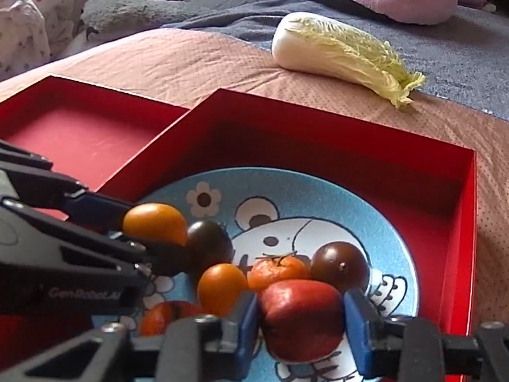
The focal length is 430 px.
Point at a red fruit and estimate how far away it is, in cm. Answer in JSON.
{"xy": [301, 317], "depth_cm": 13.7}
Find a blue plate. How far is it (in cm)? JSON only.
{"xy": [383, 240], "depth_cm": 28.8}
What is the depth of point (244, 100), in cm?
37.3
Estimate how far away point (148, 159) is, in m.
0.30
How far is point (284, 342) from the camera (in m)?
0.14
